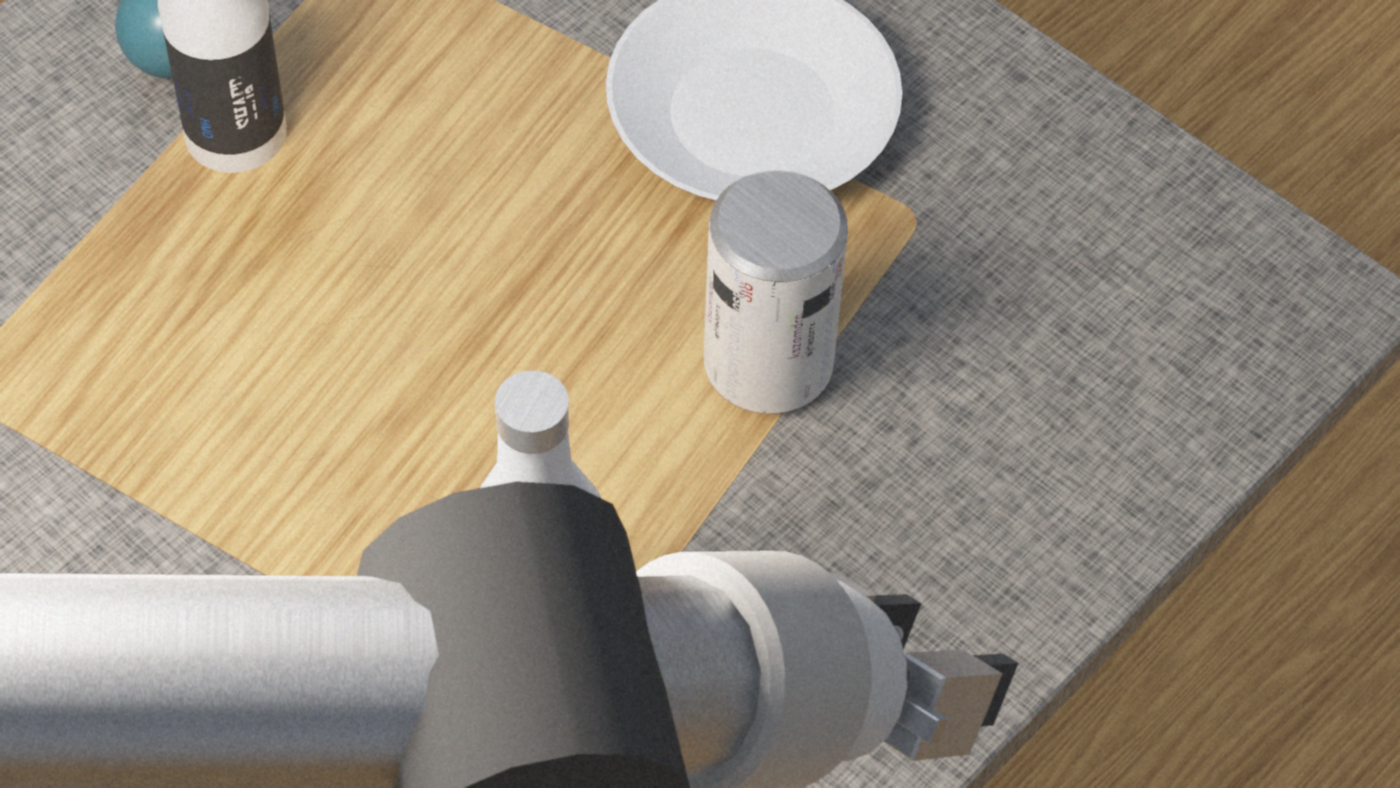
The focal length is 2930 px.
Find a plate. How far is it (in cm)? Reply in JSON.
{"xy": [753, 90], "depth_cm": 158.3}
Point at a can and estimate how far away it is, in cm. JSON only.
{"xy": [773, 290], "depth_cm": 137.9}
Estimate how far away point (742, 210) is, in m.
1.390
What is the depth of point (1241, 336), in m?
1.507
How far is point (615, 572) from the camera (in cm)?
81.3
